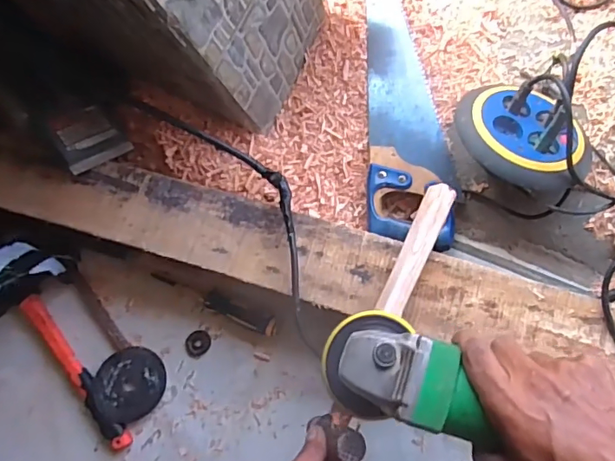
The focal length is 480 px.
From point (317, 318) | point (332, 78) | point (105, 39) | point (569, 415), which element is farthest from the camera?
point (332, 78)

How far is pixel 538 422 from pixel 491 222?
325 millimetres

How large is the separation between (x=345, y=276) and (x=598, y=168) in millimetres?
350

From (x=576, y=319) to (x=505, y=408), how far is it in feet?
0.667

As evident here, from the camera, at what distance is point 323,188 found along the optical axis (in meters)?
0.629

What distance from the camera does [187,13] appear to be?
43.6 centimetres

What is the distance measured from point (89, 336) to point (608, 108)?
2.387ft

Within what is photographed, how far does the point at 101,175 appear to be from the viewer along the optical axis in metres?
0.610

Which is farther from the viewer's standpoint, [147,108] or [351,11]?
[351,11]

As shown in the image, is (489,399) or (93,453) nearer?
(489,399)

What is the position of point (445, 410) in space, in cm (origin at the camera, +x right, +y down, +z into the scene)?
(9.8, 12.5, 33.4)

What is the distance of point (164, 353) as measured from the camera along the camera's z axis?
0.637 m

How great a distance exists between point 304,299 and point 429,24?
0.435 m

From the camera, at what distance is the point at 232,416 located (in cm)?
60.5

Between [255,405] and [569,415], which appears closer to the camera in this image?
[569,415]

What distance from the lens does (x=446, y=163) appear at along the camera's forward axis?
0.599m

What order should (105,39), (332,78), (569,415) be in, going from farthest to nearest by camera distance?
(332,78)
(105,39)
(569,415)

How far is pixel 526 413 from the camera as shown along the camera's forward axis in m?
0.305

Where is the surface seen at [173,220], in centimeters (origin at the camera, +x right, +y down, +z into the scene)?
(-14.7, -1.3, 58.2)

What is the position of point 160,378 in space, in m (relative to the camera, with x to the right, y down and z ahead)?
(-0.170, 0.174, 0.626)

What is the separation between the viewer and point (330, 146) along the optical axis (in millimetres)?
641

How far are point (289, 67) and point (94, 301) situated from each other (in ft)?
1.285

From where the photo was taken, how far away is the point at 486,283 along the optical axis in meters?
0.487
